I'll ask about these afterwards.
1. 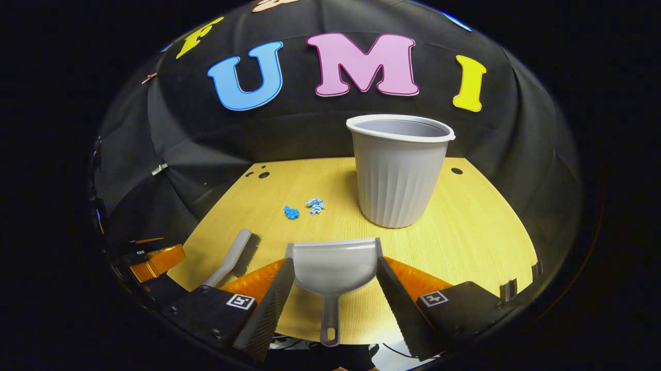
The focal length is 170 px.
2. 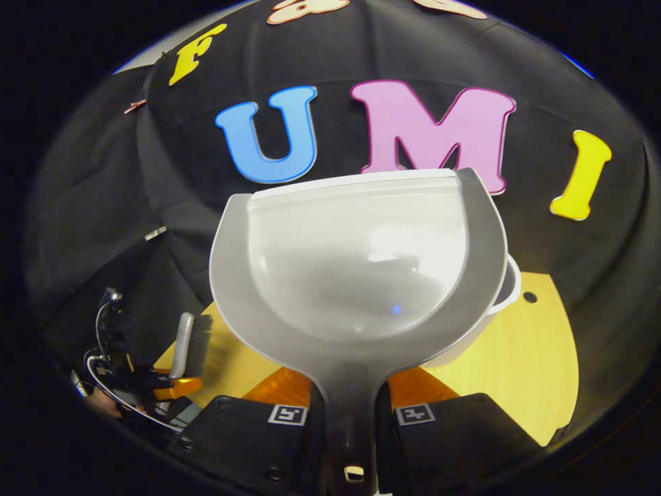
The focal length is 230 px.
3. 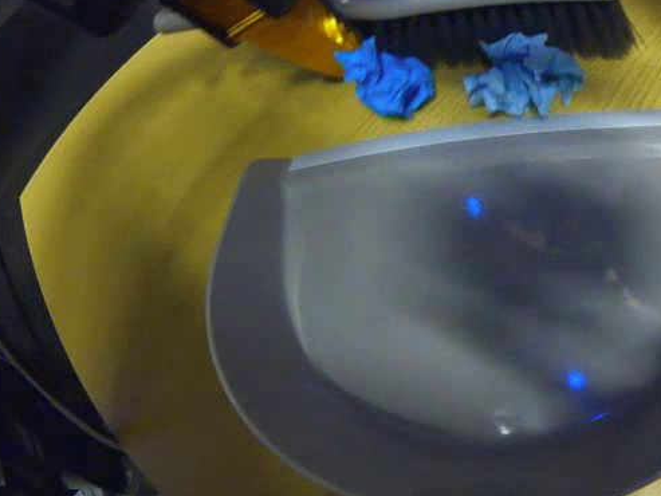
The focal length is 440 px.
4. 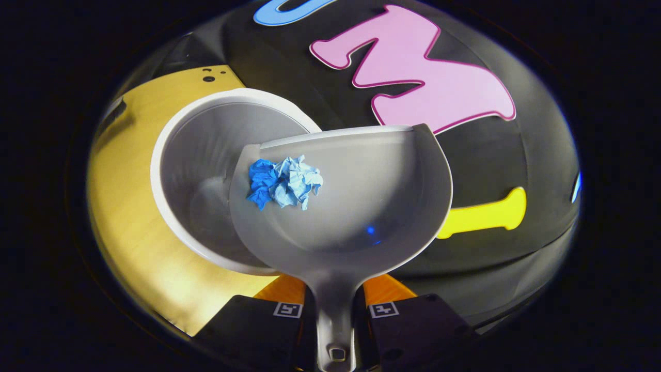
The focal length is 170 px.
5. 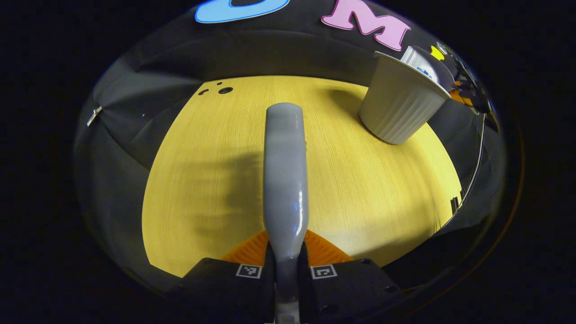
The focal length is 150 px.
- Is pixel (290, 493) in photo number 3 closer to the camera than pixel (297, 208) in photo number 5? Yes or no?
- no
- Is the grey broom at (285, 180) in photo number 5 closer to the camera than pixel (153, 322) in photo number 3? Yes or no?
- yes
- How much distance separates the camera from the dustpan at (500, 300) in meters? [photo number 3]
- 0.139 metres
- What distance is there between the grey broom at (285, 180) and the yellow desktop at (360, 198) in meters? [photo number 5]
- 0.199 metres
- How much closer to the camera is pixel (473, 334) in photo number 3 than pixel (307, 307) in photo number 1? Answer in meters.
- 0.085 metres
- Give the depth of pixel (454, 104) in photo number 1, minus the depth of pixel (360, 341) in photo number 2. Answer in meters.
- 0.272 metres
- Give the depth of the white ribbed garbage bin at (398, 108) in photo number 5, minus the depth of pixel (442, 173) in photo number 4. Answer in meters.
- 0.110 metres
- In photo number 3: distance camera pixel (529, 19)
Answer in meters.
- 0.159 metres
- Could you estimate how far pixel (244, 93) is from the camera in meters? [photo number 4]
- 0.146 metres
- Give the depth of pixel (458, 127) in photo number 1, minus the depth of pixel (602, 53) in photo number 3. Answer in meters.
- 0.311 metres
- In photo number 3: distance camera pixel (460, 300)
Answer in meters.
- 0.146 metres
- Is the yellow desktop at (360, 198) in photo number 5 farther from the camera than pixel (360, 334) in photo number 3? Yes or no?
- yes
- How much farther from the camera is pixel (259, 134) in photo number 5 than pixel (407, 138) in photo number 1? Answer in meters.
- 0.091 metres
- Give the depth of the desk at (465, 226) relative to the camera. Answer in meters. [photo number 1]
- 0.316 metres
